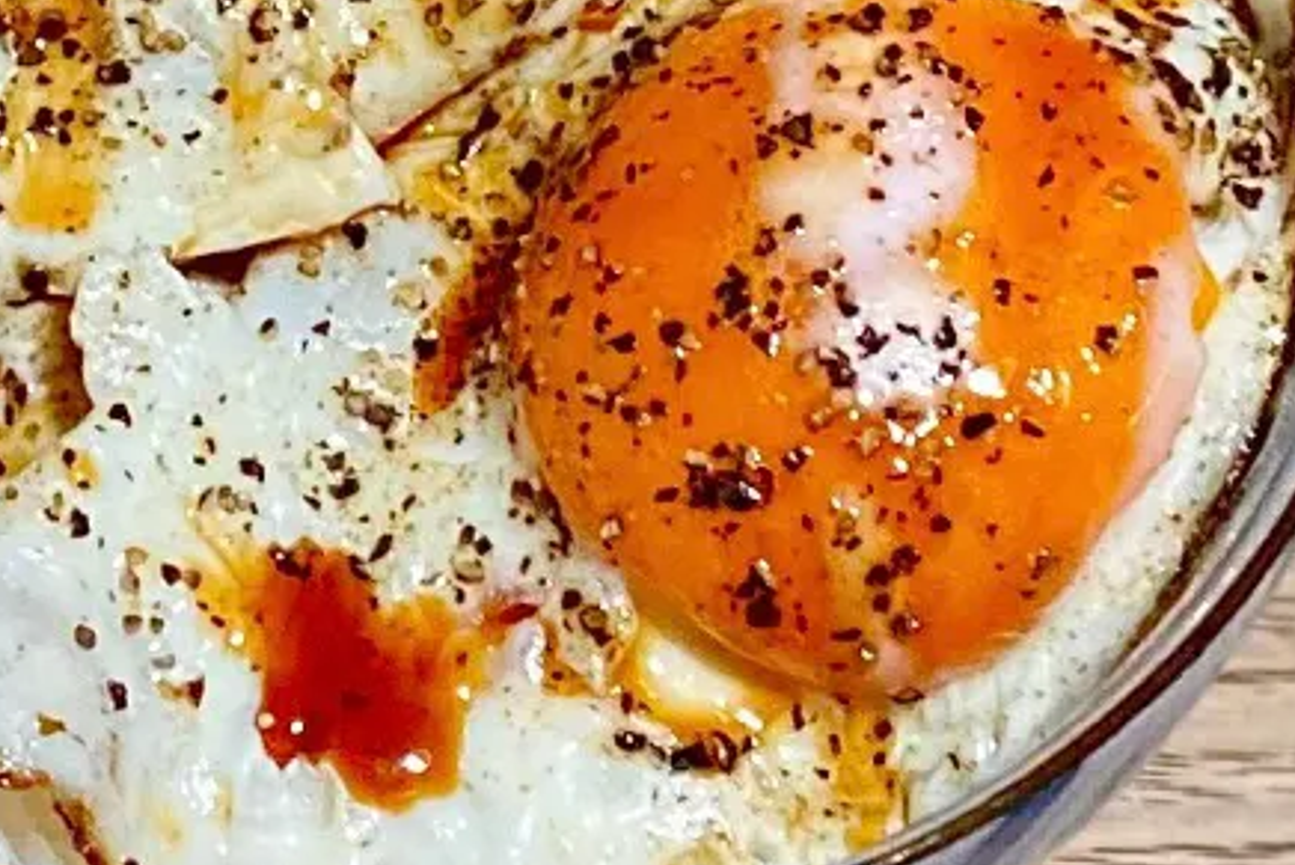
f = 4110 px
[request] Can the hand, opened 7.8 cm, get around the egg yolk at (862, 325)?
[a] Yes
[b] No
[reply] a
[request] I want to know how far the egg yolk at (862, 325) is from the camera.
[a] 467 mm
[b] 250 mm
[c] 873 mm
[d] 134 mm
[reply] b
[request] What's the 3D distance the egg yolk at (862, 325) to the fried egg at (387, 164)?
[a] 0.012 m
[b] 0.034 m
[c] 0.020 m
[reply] b
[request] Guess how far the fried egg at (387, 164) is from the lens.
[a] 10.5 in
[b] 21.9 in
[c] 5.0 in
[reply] a
